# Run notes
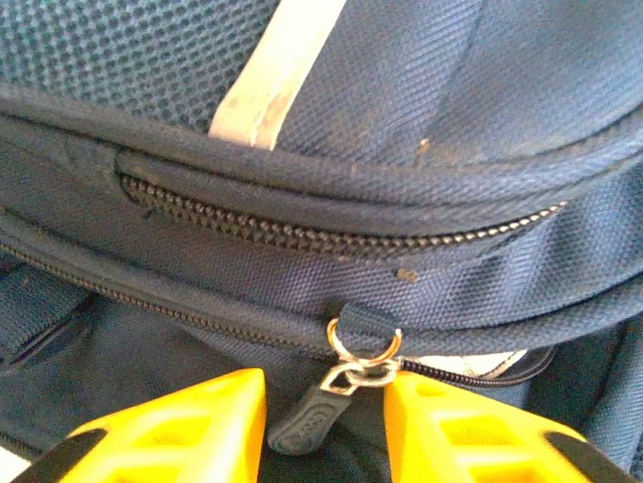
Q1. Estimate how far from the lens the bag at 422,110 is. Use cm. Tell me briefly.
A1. Around 6 cm.

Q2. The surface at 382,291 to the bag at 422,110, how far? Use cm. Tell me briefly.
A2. Looks like 4 cm.

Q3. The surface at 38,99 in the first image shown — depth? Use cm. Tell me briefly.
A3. The camera is 6 cm from the surface at 38,99 in the first image shown.

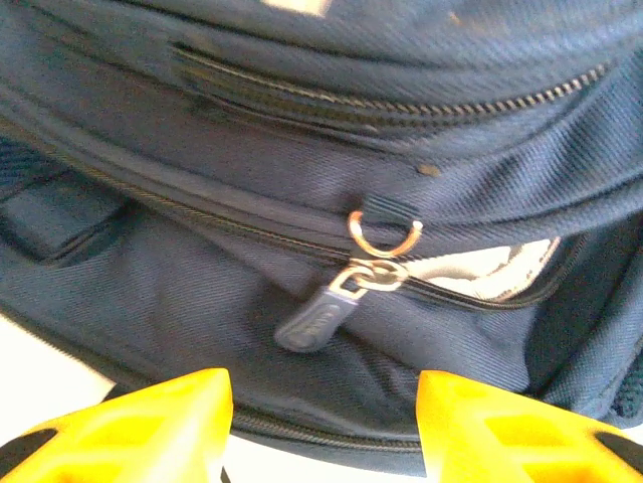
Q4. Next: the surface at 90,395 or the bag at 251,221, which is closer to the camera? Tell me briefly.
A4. It's the bag at 251,221.

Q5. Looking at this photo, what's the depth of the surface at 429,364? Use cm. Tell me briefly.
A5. Its depth is about 11 cm.

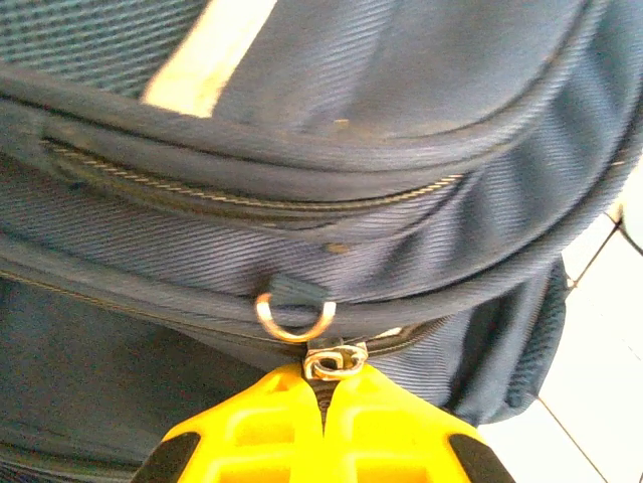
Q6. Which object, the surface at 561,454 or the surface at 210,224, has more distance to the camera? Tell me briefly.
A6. The surface at 561,454, it's more distant.

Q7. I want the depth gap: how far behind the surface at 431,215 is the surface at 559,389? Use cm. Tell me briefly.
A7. About 17 cm further away.

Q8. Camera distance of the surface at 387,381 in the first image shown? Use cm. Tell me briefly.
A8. Depth: 8 cm.

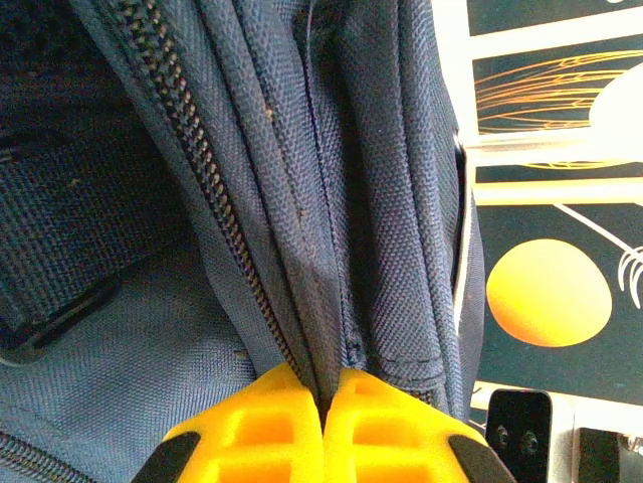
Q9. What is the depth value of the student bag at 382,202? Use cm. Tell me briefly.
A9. Somewhere near 9 cm.

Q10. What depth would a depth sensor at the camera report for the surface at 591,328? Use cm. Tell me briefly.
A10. The surface at 591,328 sits about 62 cm away.

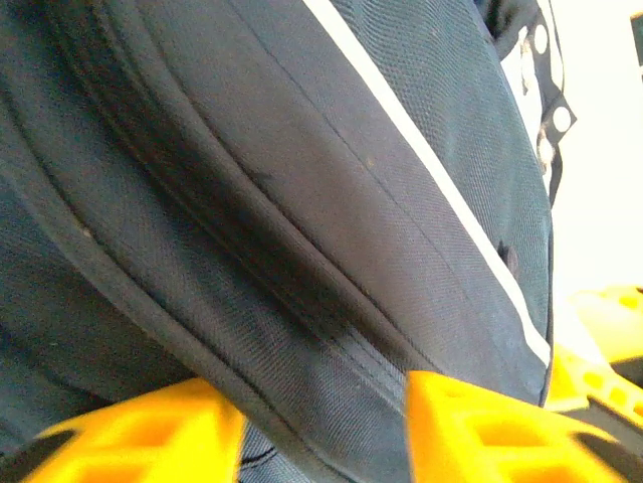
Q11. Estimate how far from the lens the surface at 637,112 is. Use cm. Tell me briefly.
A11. Somewhere near 50 cm.

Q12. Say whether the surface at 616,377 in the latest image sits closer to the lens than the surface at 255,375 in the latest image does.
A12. No

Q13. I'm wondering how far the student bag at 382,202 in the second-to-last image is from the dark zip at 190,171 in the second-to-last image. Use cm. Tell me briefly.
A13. They're about 4 cm apart.

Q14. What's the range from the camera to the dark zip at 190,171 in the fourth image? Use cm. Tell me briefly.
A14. Maybe 7 cm.

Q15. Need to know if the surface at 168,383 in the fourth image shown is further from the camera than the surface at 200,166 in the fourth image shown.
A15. Yes

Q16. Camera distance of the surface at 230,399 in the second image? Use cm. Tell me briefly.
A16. 9 cm or so.

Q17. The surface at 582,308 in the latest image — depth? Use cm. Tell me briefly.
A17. It's 25 cm away.

